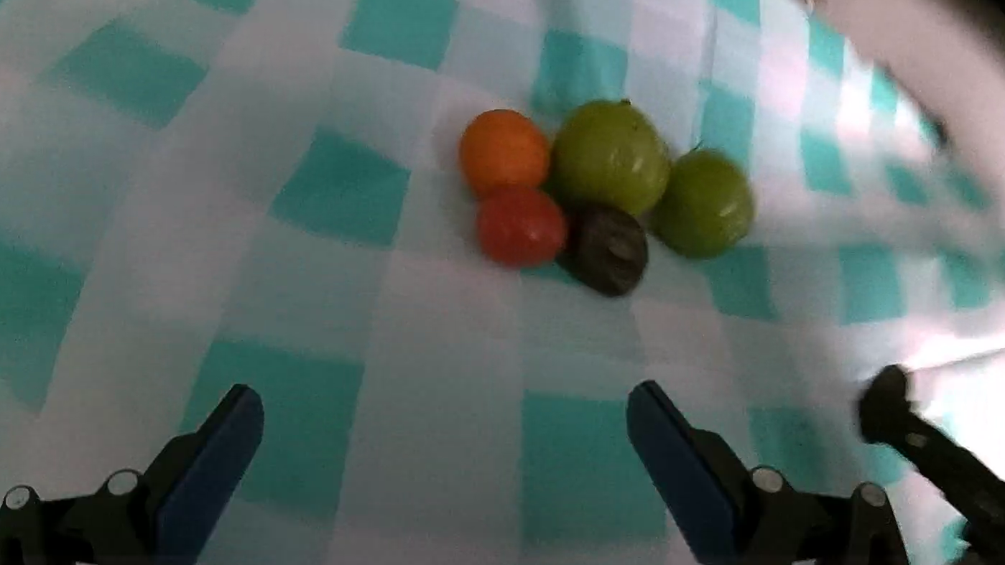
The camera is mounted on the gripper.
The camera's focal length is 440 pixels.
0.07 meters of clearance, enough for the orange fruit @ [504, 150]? Yep
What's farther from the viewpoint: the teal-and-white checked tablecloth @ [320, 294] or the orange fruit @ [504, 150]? The more distant is the orange fruit.
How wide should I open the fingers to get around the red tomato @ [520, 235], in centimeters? 3.9 centimeters, roughly.
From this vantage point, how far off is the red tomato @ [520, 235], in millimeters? 178 millimeters, roughly.
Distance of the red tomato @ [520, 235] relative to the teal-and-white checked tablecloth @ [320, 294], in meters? Close to 0.082 meters.
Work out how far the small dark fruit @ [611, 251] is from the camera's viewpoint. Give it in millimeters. The camera is 183 millimeters from the small dark fruit @ [611, 251].
